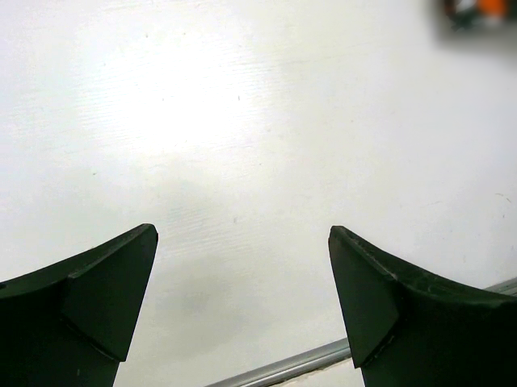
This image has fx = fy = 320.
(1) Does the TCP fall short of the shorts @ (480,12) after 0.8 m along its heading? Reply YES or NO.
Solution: NO
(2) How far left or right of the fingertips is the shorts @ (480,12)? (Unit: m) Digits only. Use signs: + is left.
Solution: -0.284
